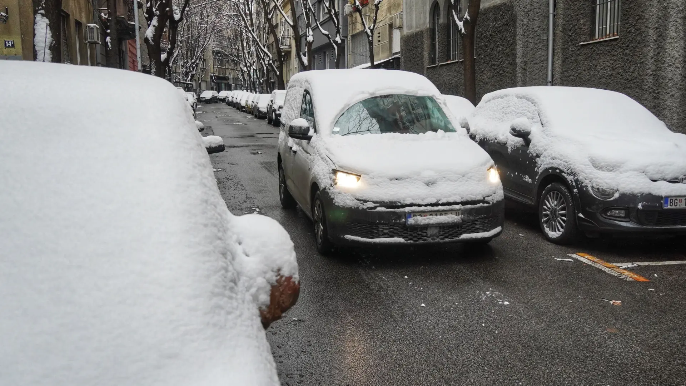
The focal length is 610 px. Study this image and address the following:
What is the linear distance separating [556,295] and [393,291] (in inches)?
50.5

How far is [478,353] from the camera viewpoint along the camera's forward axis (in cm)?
373

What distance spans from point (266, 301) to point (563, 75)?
50.4 feet

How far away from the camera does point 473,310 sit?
4.48 metres

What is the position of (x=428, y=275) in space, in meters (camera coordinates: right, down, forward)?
(0.75, 0.72, 5.32)

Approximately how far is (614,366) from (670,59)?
1071 centimetres

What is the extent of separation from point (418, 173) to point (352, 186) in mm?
593

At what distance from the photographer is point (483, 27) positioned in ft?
65.4

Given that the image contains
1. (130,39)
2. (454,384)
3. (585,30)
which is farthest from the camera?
(130,39)

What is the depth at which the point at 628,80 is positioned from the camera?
13414mm

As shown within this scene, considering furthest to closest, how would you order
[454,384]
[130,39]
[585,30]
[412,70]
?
[130,39], [412,70], [585,30], [454,384]

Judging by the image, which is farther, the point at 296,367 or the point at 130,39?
the point at 130,39

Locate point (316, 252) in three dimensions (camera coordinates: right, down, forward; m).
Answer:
(-0.26, 0.59, 6.11)

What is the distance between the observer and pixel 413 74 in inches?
289

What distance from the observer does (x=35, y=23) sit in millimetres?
11289

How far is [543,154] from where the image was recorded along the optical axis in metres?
6.79

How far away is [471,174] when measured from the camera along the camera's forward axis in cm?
558

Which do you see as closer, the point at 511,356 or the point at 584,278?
the point at 511,356

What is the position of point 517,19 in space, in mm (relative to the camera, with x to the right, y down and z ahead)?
(5086, -5044, 17766)

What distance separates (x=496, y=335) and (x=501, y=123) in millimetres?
4716

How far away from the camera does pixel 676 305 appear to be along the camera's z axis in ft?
15.1

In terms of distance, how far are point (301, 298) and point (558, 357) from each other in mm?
1974
